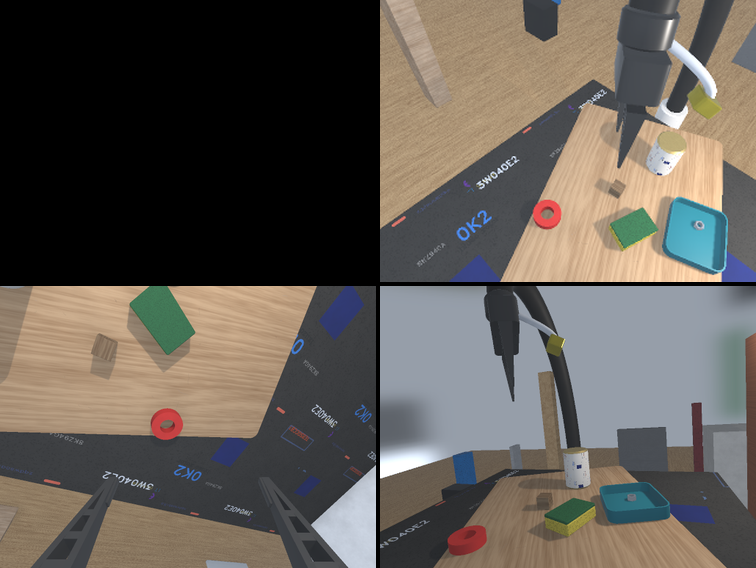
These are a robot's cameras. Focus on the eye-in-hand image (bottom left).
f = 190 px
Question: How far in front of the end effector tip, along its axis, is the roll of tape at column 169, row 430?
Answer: About 260 mm

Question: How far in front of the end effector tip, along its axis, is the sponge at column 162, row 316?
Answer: About 246 mm

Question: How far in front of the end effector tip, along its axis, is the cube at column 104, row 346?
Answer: About 221 mm

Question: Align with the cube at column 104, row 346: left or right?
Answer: Left

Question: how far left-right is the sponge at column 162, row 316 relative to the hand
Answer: 40 mm to the left

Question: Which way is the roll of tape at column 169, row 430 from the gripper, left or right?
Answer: Left

